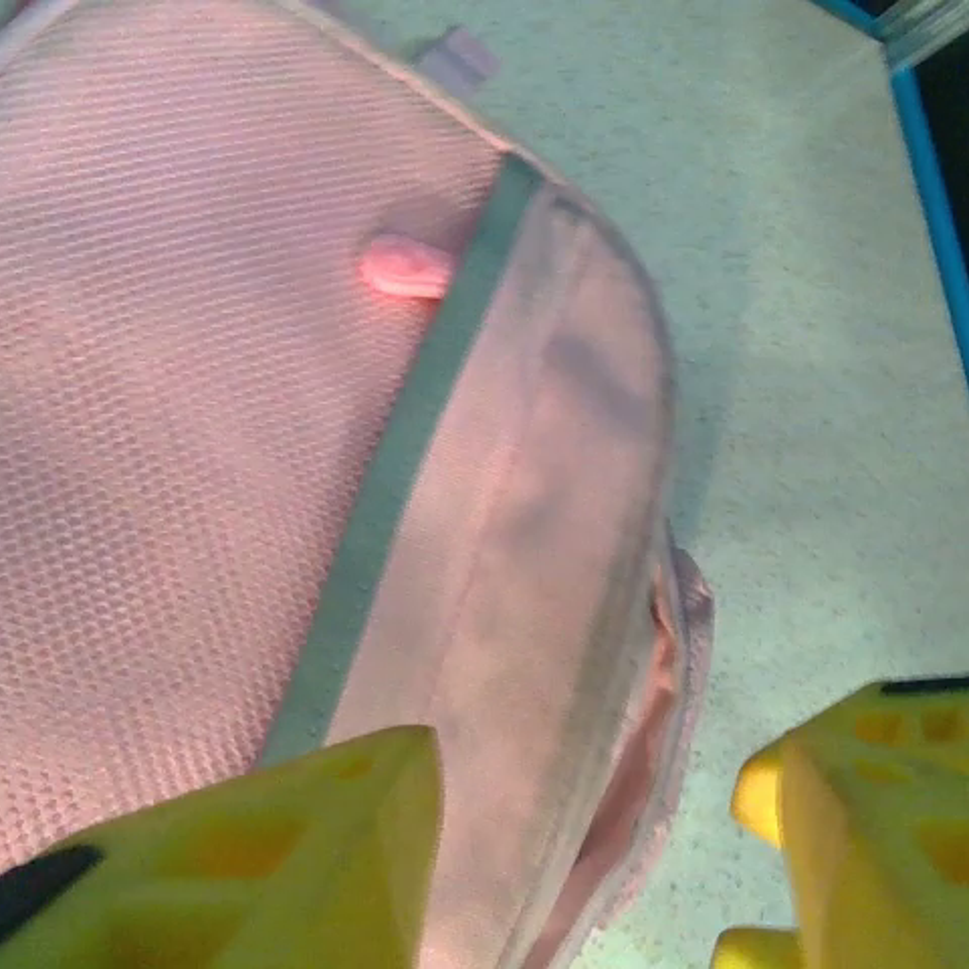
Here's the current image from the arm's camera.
**Fingertips to the bag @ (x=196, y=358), what's the distance?**
approximately 11.6 centimetres

